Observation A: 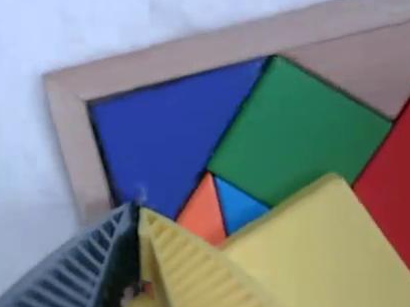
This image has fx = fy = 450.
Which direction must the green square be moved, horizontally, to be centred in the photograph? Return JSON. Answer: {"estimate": "left"}
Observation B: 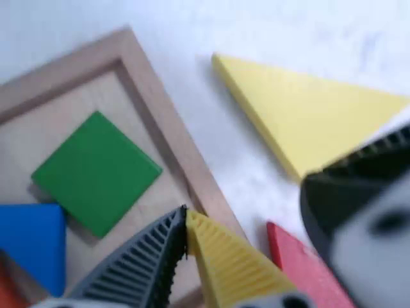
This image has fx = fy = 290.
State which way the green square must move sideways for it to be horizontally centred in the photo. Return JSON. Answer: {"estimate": "right"}
